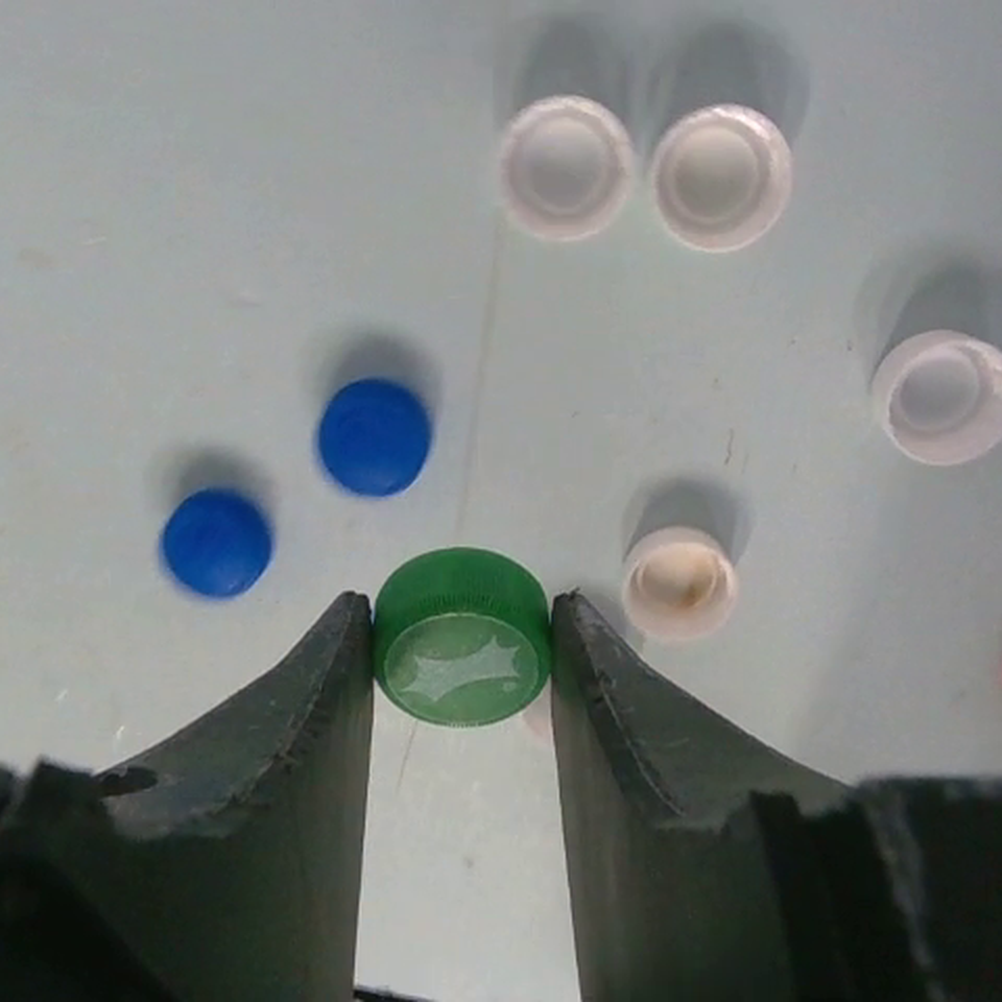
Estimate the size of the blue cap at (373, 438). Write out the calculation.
Physical size ≈ 3.1 cm
Edge pixels: (352, 492), (396, 383)
Size in the image = √((396 - 352)² + (492 - 383)²) = 118 px
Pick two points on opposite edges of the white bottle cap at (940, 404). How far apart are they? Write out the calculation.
Physical size ≈ 3.2 cm
Edge pixels: (915, 457), (974, 338)
Size in the image = √((974 - 915)² + (457 - 338)²) = 133 px
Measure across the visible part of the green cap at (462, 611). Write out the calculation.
Physical size ≈ 2.9 cm
Edge pixels: (462, 550), (462, 725)
Size in the image = 725 - 550 = 175 px
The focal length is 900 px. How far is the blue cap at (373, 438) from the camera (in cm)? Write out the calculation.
Distance = focal length × physical size / size in the image = 900 × 3.1 / 118 = 23.6 cm
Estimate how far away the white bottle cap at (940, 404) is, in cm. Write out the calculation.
Distance = focal length × physical size / size in the image = 900 × 3.2 / 133 = 21.7 cm
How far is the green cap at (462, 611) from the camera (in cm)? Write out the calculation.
Distance = focal length × physical size / size in the image = 900 × 2.9 / 175 = 14.9 cm
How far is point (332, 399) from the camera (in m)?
0.235
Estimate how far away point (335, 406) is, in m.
0.234
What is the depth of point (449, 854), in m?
0.300
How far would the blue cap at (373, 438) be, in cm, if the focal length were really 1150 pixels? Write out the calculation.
Distance = focal length × physical size / size in the image = 1150 × 3.1 / 118 = 30.2 cm
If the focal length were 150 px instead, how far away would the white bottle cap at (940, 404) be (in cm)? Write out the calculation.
Distance = focal length × physical size / size in the image = 150 × 3.2 / 133 = 3.6 cm
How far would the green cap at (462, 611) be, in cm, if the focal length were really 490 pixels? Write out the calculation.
Distance = focal length × physical size / size in the image = 490 × 2.9 / 175 = 8.1 cm
